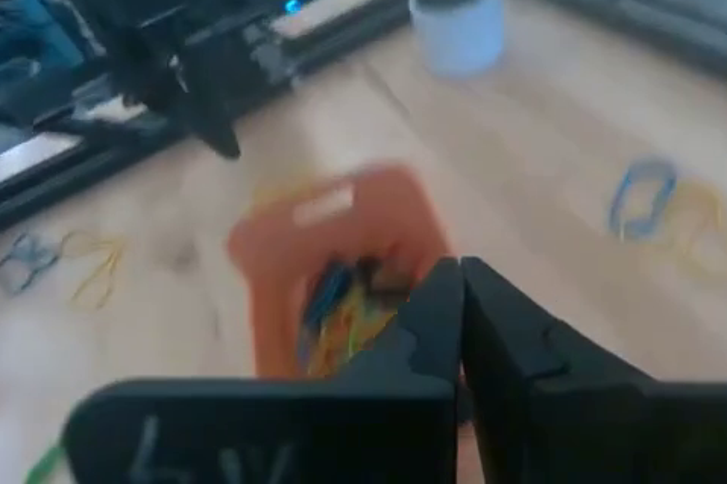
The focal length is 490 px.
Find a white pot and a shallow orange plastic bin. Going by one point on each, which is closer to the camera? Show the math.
White pot: pixel (459, 31), depth ≈ 50.9 cm
Shallow orange plastic bin: pixel (365, 216), depth ≈ 36.0 cm
Depths: 36.0 < 50.9
Closer: shallow orange plastic bin
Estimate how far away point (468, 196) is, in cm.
42.6
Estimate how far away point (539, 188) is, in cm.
41.3
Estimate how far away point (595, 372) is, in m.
0.061
